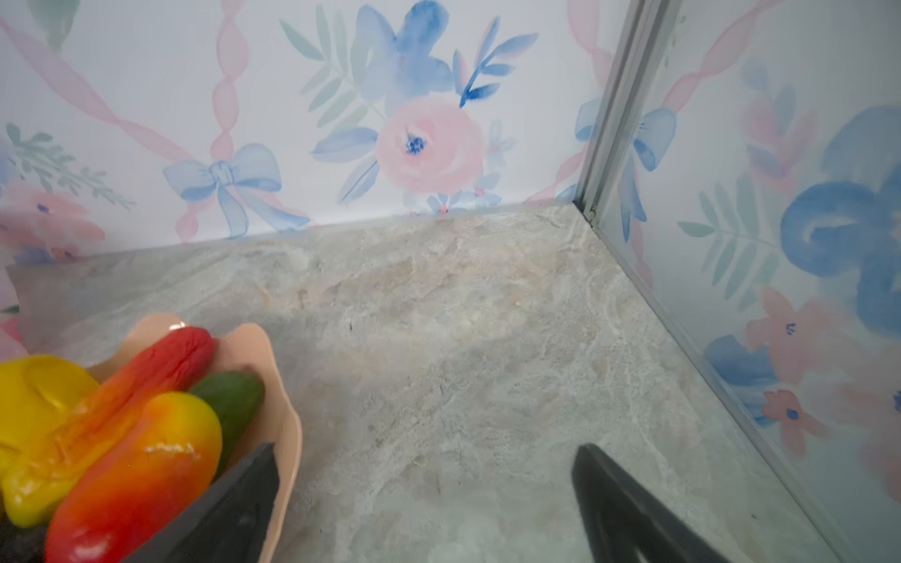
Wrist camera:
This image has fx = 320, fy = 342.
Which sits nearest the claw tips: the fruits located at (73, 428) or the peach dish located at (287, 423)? peach dish
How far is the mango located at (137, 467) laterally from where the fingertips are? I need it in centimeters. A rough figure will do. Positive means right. -13
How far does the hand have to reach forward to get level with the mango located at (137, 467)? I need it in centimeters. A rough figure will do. 3
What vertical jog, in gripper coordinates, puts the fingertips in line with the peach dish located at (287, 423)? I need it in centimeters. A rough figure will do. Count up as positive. -8
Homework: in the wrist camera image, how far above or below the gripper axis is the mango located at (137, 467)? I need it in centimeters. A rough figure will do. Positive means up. -5
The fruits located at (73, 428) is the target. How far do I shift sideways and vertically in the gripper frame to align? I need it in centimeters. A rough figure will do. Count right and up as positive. -20, -6
